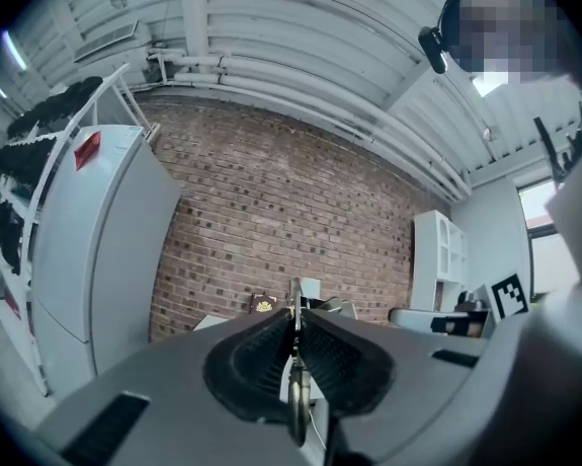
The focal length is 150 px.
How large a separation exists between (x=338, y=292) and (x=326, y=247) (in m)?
0.354

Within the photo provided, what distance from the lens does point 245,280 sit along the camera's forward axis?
94.9 cm

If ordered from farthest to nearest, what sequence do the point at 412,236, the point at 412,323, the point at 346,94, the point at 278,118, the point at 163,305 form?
the point at 412,236 > the point at 278,118 > the point at 346,94 > the point at 163,305 > the point at 412,323

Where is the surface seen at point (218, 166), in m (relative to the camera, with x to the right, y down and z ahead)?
(-0.552, -0.501, 1.034)

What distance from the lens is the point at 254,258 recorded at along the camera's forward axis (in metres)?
0.989

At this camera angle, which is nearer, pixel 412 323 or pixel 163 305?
pixel 412 323

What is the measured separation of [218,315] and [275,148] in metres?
1.330

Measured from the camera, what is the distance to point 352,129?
1.235 metres

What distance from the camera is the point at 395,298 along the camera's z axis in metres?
1.216

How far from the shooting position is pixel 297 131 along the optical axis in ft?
4.172

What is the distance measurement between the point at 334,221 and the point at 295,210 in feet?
1.091

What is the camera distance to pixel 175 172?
0.943 meters

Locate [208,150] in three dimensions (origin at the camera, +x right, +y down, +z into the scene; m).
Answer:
(-0.660, -0.654, 1.034)

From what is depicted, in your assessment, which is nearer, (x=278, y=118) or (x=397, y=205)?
(x=278, y=118)

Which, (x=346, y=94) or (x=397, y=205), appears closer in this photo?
(x=346, y=94)

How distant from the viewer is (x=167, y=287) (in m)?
0.809

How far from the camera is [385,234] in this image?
1.301 metres

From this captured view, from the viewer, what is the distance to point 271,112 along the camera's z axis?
4.105 ft

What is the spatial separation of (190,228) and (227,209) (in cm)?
28.1

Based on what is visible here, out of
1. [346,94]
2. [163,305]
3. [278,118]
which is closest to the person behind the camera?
[163,305]

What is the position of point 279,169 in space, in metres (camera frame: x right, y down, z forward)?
(-0.088, -0.502, 1.151)

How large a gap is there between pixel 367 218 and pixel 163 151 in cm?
184.3

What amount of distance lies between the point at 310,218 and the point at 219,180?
731 millimetres
